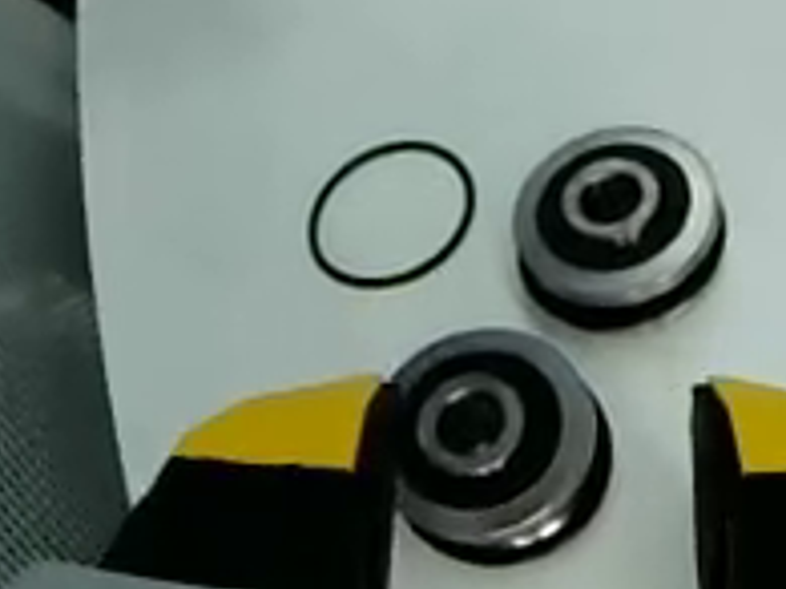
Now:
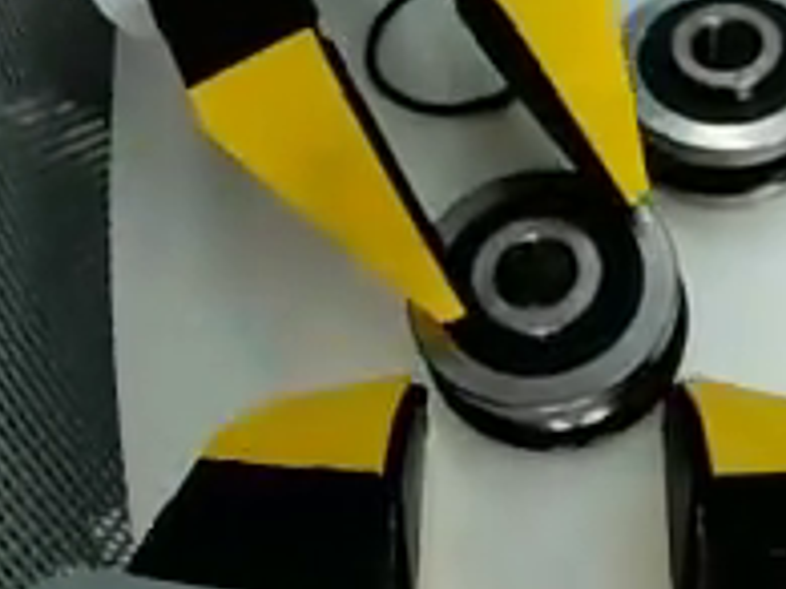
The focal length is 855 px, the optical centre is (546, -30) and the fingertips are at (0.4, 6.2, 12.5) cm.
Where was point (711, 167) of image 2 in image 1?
[613, 306]
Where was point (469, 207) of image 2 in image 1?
[409, 373]
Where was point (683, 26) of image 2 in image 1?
[571, 186]
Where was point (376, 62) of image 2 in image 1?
[318, 242]
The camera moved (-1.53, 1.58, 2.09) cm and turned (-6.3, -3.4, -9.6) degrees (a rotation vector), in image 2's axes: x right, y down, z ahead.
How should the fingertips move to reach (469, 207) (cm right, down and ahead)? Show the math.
Match in image 1: (409, 373)
Lens distortion: too large to triangulate
Estimated depth ~ 13.2 cm
Right of the camera = (x - centre x) * depth / focal length = (469 - 546) * 13.2 / 855 = -1.2 cm
Down from the camera = (y - centre y) * depth / focal length = (207 - (-30)) * 13.2 / 855 = 3.7 cm
From the fingertips = (right, down, depth) - fingertips = (-1.2, 3.7, 13.2) - (0.4, 6.2, 12.5) = (-1.6, -2.5, 0.7) cm
Would the fingertips close on that exact spot? no
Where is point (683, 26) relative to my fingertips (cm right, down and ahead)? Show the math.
Match in image 1: (571, 186)
Lens distortion: small
Corrected for the turn = (571, 186) rotated by (6.3, 3.4, 9.6) degrees = (593, 94)
Shift in x = 593 - 683 = -90 px
Pixels from centre = 593 - 546 = 47 px
Depth = (focal length * move right - pixels from centre * move ahead) / shift = (855 * (-1.53) - 47 * 2.09) / (-90) = (-1308.15 - 98.23) / (-90) = -1406.38 / (-90) = 15.6 cm
Right of the camera = (x - centre x) * depth / focal length = (683 - 546) * 15.6 / 855 = 2.5 cm
Down from the camera = (y - centre y) * depth / focal length = (26 - (-30)) * 15.6 / 855 = 1.0 cm
From the fingertips = (right, down, depth) - fingertips = (2.5, 1.0, 15.6) - (0.4, 6.2, 12.5) = (2.1, -5.2, 3.1) cm
Would the fingertips close on that exact spot? no
